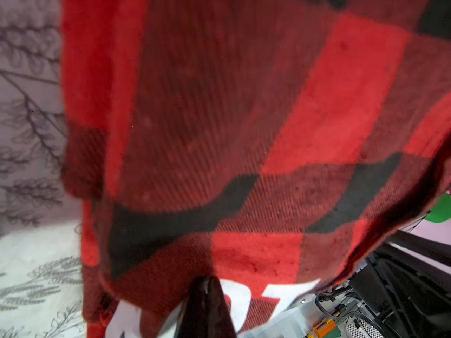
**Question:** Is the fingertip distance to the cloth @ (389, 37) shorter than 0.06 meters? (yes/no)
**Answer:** no

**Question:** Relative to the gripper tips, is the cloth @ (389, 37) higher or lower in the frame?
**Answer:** higher

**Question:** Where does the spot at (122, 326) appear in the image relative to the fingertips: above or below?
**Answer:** below

